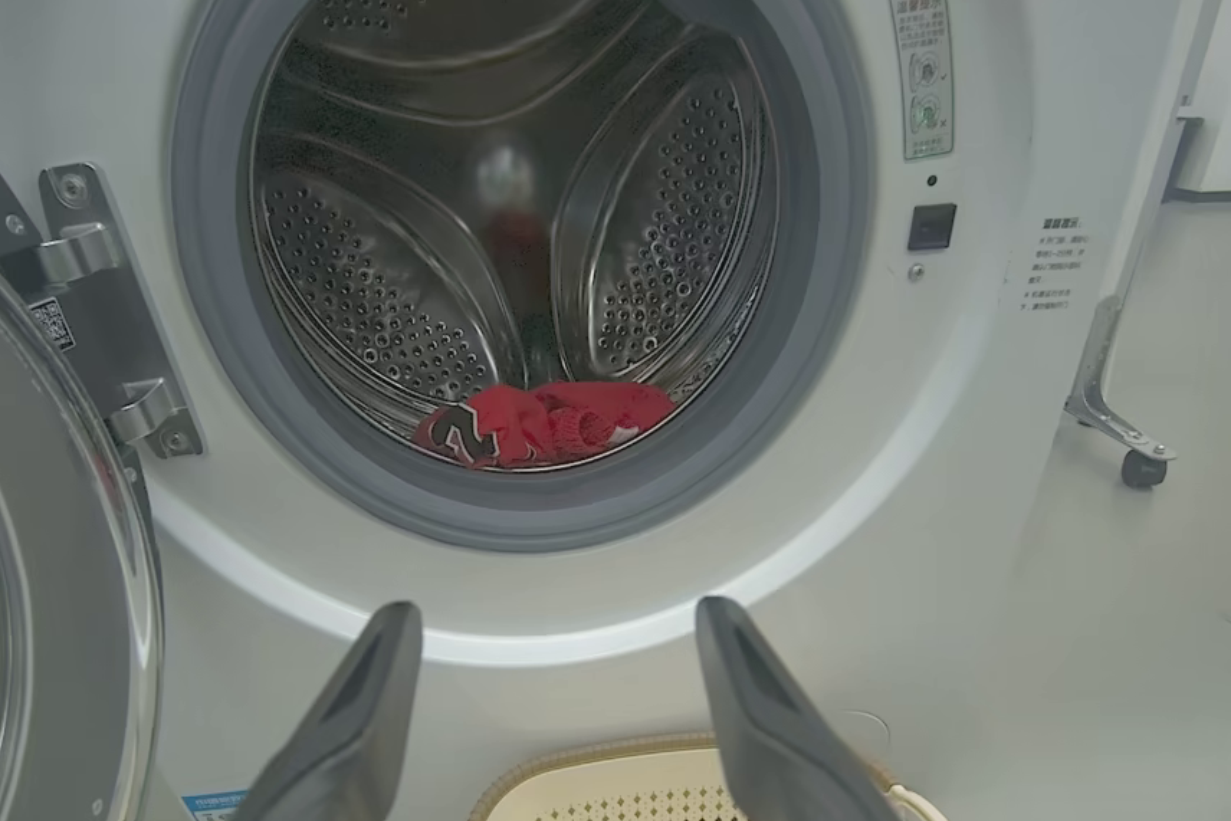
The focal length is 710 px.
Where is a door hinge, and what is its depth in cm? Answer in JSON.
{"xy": [76, 276], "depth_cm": 27.8}
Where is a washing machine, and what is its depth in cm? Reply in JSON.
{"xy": [173, 233], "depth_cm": 30.1}
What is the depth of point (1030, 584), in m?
0.774
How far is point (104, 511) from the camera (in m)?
0.198
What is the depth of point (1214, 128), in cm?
237.1
